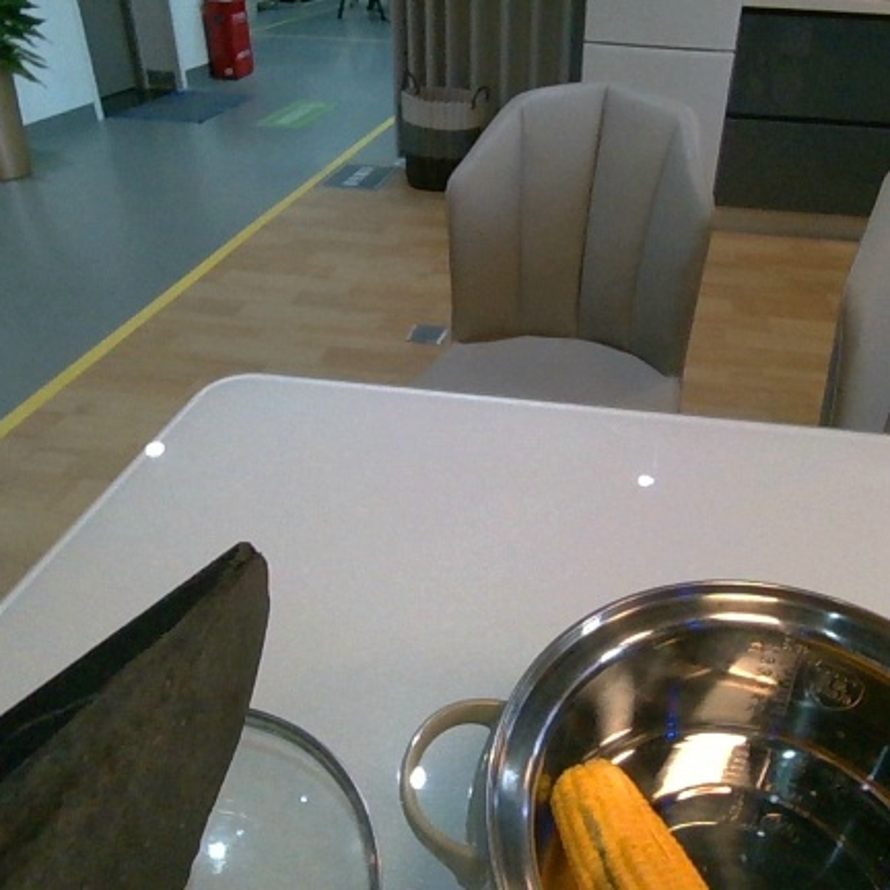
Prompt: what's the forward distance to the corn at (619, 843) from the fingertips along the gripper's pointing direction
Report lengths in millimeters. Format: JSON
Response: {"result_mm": 94}

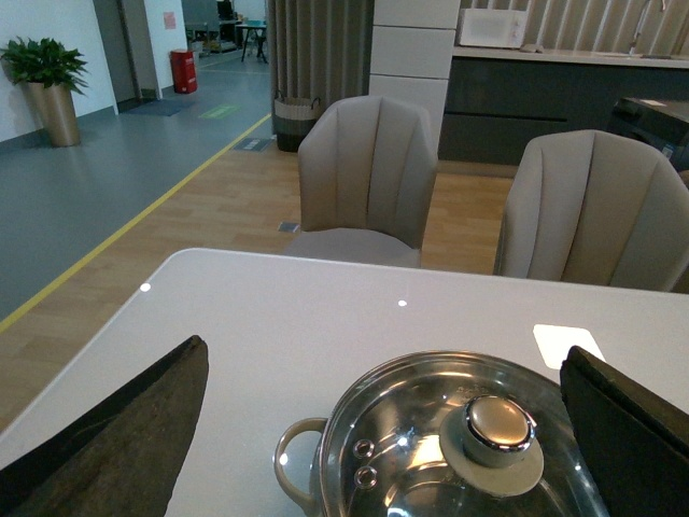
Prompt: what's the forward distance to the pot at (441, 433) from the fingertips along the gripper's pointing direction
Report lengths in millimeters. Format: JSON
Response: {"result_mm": 120}

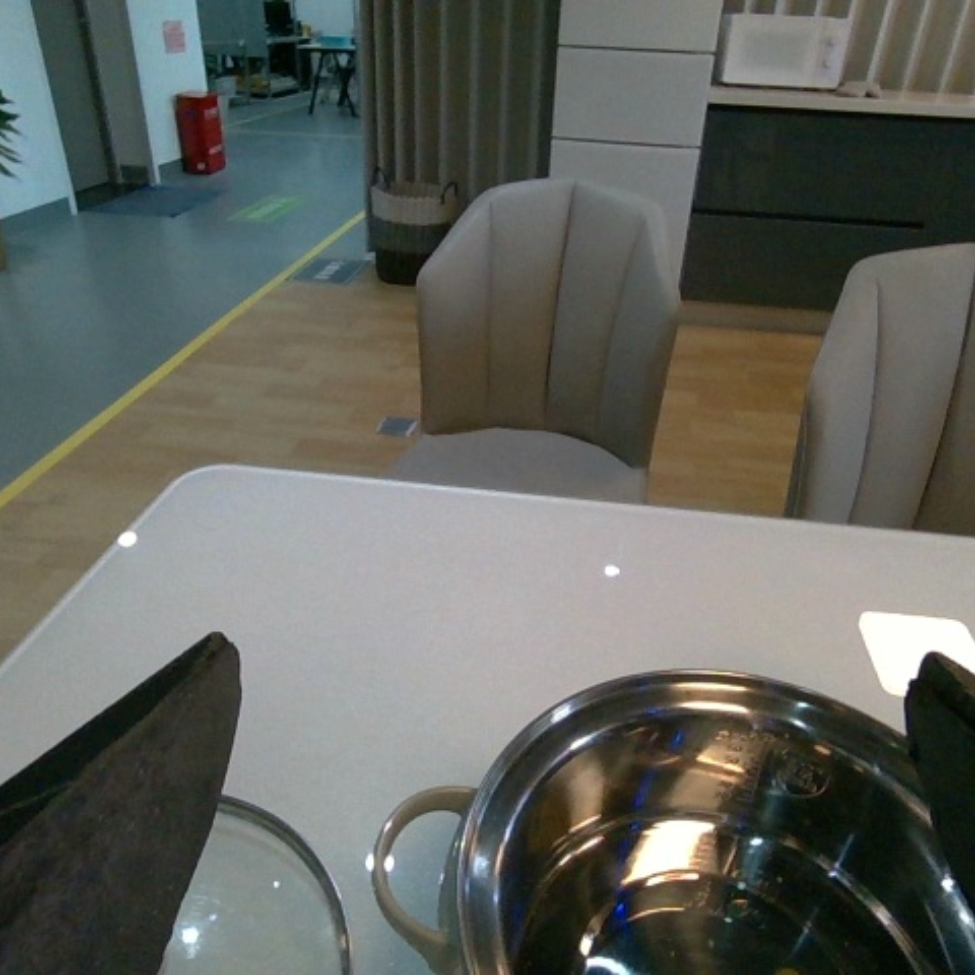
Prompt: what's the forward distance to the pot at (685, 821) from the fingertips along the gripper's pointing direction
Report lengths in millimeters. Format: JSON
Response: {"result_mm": 190}

